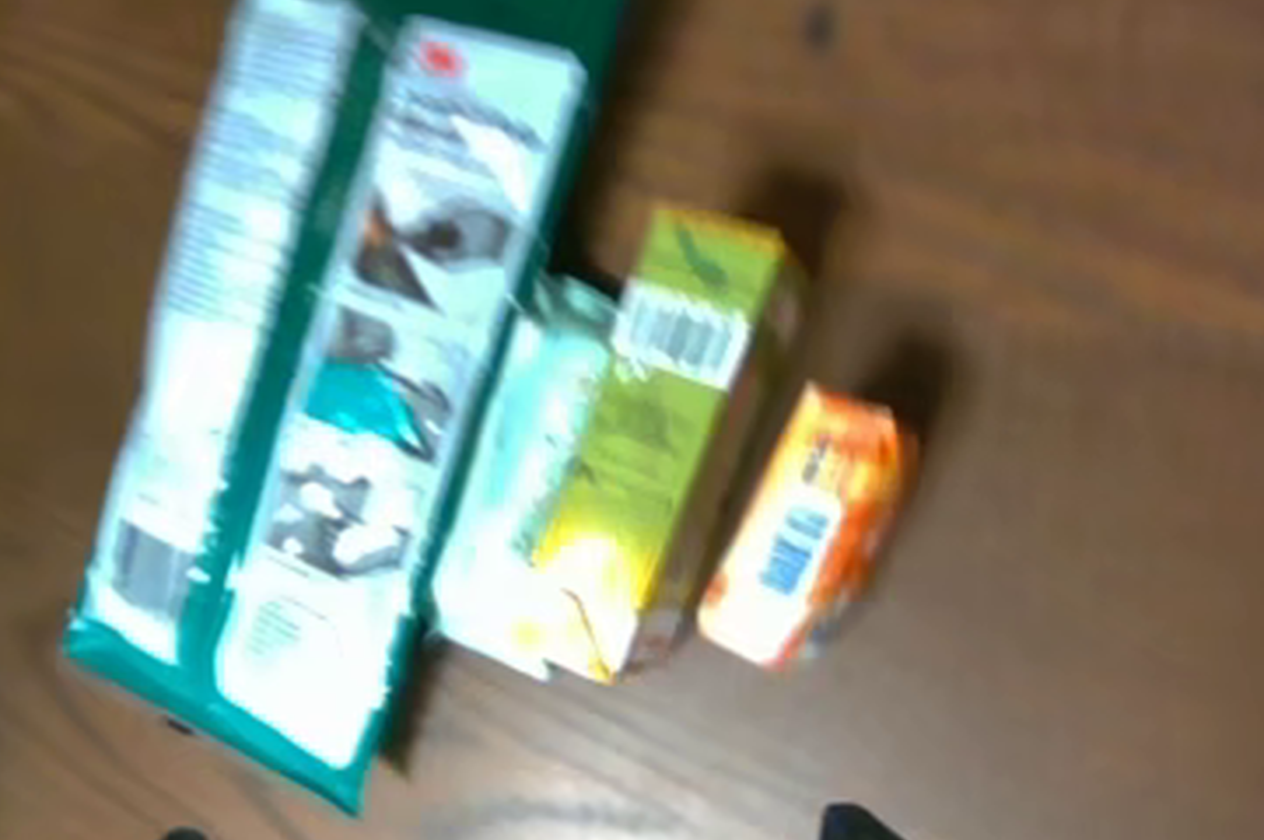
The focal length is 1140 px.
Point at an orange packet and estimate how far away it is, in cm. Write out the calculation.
Position in the image: (789, 586)
Edges: (750, 660), (872, 408)
Apparent size = sqrt((872 - 750)^2 + (660 - 408)^2) = 280 px
Physical size: about 7.3 cm
Depth = focal length * physical size / apparent size = 1140 * 7.3 / 280 = 29.7 cm
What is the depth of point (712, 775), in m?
0.360
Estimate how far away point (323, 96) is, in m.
0.369
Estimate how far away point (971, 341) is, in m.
0.331
